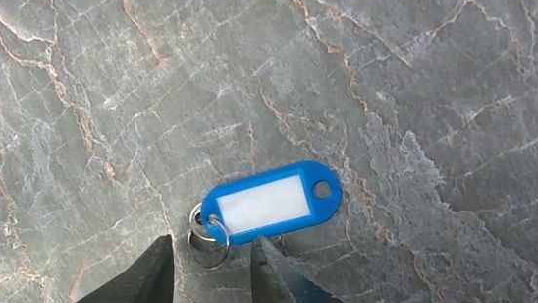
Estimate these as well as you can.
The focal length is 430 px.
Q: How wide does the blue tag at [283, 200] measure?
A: 0.9 in
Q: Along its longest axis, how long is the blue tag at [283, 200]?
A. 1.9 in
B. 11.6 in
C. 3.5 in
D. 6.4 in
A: A. 1.9 in
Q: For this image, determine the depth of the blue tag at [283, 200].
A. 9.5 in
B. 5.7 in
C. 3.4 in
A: B. 5.7 in
